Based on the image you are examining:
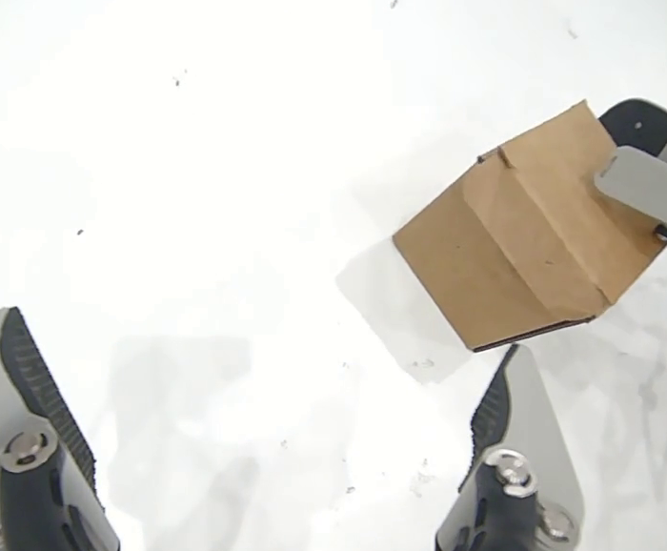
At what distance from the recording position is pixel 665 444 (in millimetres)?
298

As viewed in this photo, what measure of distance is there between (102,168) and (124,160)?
0.042 feet

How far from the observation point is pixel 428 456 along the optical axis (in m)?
0.243

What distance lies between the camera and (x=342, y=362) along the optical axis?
245 millimetres

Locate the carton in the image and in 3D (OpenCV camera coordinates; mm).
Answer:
(513,256), at (83, -8, 228)

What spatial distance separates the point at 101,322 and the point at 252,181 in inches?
4.58

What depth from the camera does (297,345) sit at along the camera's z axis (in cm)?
24.1

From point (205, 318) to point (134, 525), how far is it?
10.4 cm

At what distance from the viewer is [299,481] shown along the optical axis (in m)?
0.215

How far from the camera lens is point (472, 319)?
26.2 centimetres

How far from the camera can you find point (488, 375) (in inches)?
10.74

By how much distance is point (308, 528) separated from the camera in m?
0.209

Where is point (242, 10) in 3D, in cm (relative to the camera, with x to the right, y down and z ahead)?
(-6.0, -17.5, 31.2)

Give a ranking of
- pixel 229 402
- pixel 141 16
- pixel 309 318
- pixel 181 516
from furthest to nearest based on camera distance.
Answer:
1. pixel 141 16
2. pixel 309 318
3. pixel 229 402
4. pixel 181 516

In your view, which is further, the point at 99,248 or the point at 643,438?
the point at 643,438

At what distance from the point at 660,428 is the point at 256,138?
31.1cm

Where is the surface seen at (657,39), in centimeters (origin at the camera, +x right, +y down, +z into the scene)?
(29.2, -21.3, 45.9)

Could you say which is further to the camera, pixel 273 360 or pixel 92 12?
pixel 92 12
